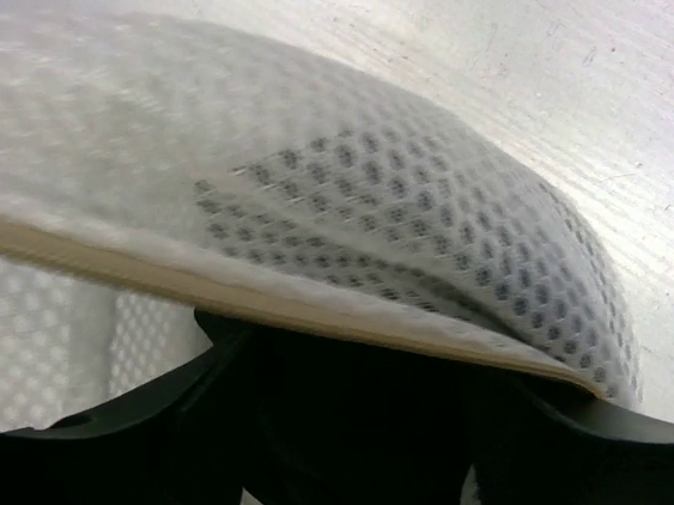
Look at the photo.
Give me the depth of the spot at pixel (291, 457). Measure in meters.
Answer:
Approximately 0.157 meters
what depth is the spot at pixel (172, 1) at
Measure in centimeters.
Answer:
Approximately 17.5 centimeters
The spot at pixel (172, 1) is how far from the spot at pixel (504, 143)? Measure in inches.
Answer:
Approximately 5.1 inches
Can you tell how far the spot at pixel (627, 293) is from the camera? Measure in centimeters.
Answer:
Approximately 14.3 centimeters
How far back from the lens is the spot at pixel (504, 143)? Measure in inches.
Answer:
Approximately 5.9 inches
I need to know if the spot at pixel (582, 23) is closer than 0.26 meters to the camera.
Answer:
Yes
